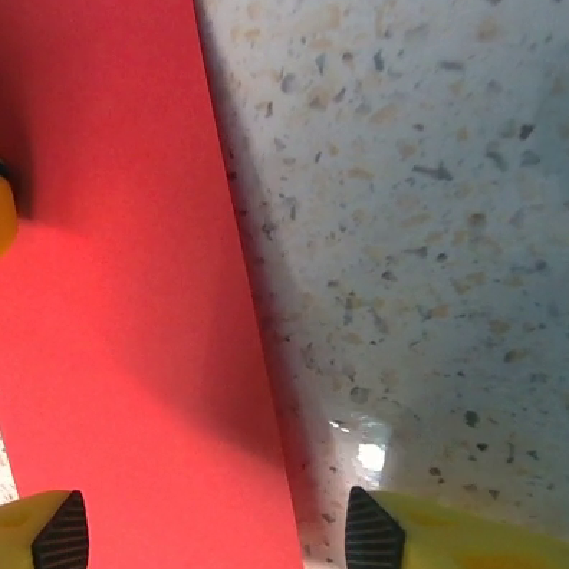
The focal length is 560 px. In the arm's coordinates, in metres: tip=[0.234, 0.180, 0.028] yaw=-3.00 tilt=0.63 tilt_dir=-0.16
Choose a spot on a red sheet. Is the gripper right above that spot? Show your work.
Red sheet: pixel (115, 325)
Spot straight below the gripper: (279, 460)
Gap right in the image: about -0.041 m
Gap up in the image: about 0.021 m
Image right, in the arm's axes = (cos(yaw), sin(yaw)) = (cos(-3.00), sin(-3.00)) = (-0.990, -0.141)
Image up, in the arm's axes = (-sin(yaw), cos(yaw)) = (0.141, -0.990)
Move = gap right * image right + gap up * image up = -0.041 * (-0.990, -0.141) + 0.021 * (0.141, -0.990) = (0.044, -0.015) m
Target = tip + move = (0.234, 0.180) + (0.044, -0.015) = (0.278, 0.165) m
Length of the move = sqrt(0.044^2 + (-0.015)^2) = 0.046 m
Lined up (within 0.02 m)? 0.046 >= 0.02, so no
